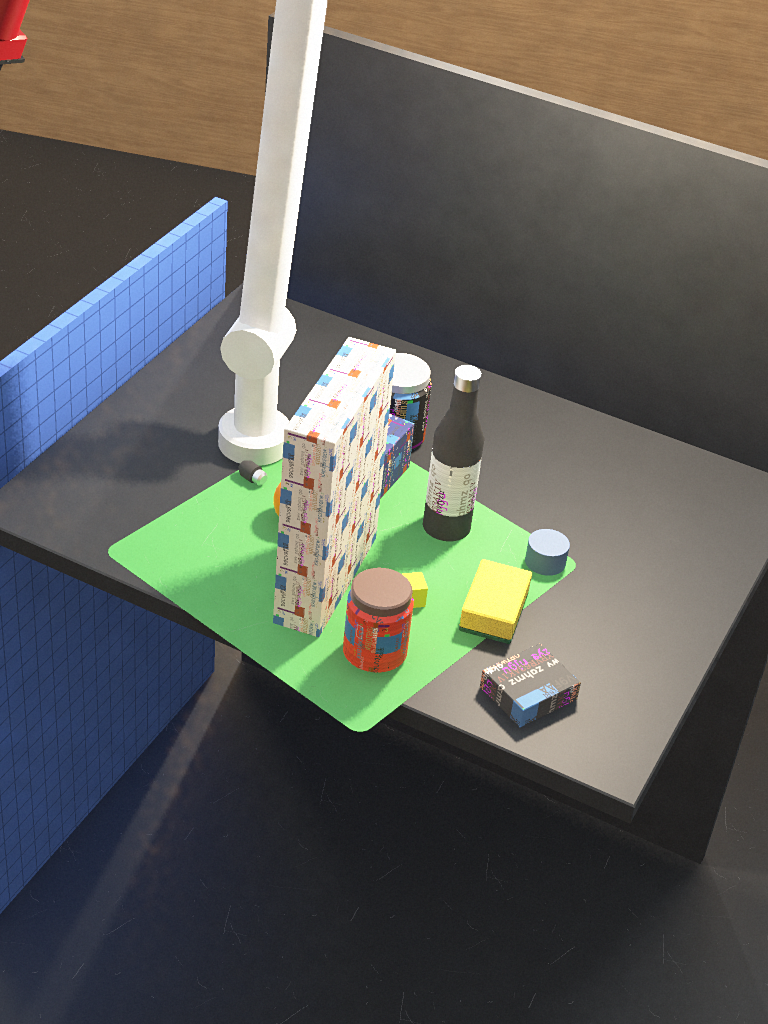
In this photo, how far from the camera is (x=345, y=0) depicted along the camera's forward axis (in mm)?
4083

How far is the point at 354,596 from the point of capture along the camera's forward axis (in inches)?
72.39

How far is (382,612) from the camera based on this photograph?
6.001 feet

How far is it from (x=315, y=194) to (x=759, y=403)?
68.9 centimetres

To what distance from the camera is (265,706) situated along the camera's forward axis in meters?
2.984

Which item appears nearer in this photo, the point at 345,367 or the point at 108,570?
the point at 345,367

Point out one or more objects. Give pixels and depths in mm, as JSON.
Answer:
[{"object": "box", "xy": [529, 685], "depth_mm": 1857}]

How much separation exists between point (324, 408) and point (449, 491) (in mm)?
284

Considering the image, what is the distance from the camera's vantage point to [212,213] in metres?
2.404

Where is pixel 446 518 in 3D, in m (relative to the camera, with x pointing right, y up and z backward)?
(0.076, -0.008, -2.052)

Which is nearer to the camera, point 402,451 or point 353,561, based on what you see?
point 353,561

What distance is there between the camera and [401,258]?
240.4 centimetres

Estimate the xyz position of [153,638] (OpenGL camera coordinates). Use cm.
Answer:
(-37.3, -20.5, -274.9)

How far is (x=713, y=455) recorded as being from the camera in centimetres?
225.6

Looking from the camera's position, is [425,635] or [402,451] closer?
[425,635]

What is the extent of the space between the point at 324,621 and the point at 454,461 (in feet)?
0.810

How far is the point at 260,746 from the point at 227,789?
0.111 metres

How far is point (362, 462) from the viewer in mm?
1888
